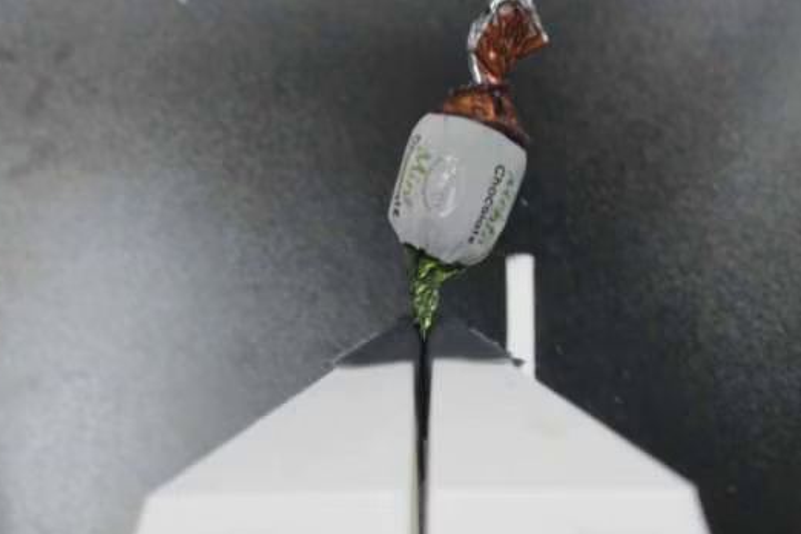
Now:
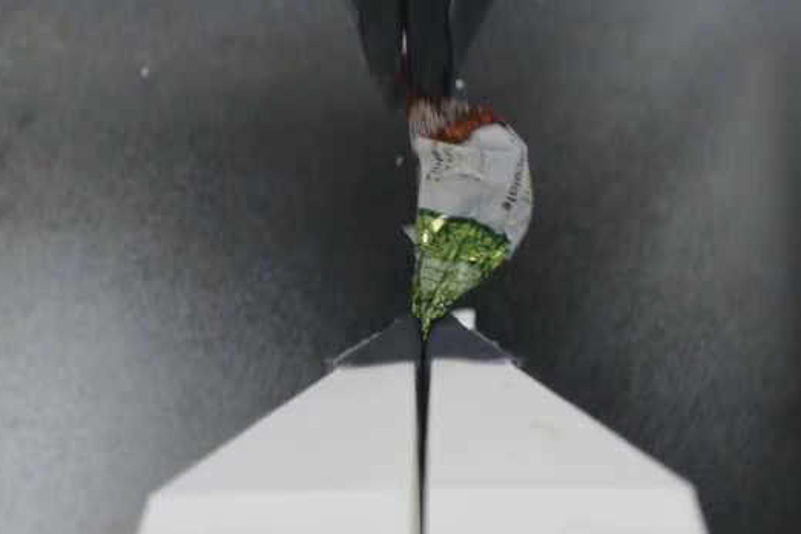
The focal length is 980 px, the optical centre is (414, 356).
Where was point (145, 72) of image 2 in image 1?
[183, 0]
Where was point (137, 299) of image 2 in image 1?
[186, 246]
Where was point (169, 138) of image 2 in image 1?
[212, 72]
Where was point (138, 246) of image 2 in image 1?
[185, 189]
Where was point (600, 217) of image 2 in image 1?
[668, 150]
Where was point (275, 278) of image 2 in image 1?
[327, 221]
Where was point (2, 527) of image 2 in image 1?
[62, 480]
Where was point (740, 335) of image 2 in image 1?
out of view
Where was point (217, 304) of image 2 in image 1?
[267, 249]
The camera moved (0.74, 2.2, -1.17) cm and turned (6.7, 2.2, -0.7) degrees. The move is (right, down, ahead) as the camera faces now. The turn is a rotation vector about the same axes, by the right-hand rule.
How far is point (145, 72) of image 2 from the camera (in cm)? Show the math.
Same point in image 1: (183, 0)
Lens distortion: small
With the camera's turn undone = (183, 0) rotated by (-6.7, -2.2, 0.7) degrees = (155, 119)
Shift in y = 119 − 72 = 47 px
Pixels from centre = 119 − 356 = -237 px
Depth = (focal length × move down − pixels from centre × move ahead) ÷ shift = (980 × 2.2 − (-237) × (-1.17)) ÷ 47 = (2156 − 277.29) ÷ 47 = 1878.71 ÷ 47 = 40.0 cm
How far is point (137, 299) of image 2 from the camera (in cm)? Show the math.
Same point in image 1: (186, 246)
Lens distortion: small
With the camera's turn undone = (186, 246) rotated by (-6.7, -2.2, 0.7) degrees = (148, 358)
Shift in y = 358 − 299 = 59 px
Pixels from centre = 358 − 356 = 2 px
Depth = (focal length × move down − pixels from centre × move ahead) ÷ shift = (980 × 2.2 − 2 × (-1.17)) ÷ 59 = (2156 − (-2.34)) ÷ 59 = 2158.34 ÷ 59 = 36.6 cm
